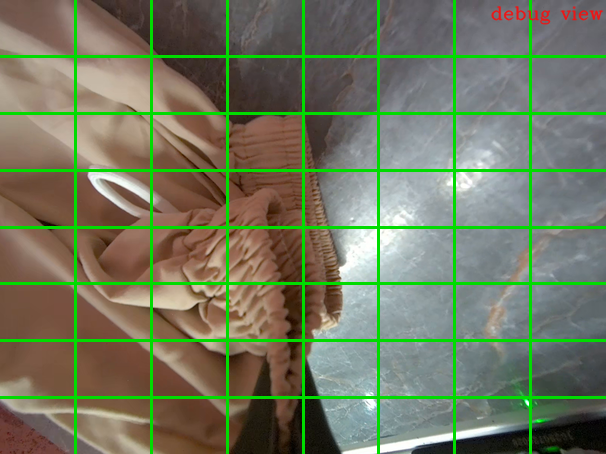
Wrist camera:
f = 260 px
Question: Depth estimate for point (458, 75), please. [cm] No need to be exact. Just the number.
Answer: 11

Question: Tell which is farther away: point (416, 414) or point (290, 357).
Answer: point (416, 414)

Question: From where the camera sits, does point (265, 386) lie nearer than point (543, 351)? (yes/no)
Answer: Yes.

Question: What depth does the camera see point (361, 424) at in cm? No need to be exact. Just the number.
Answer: 24

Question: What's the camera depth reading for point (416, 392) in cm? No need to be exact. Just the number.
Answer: 21

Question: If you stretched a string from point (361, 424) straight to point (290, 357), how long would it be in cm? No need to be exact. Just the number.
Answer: 21

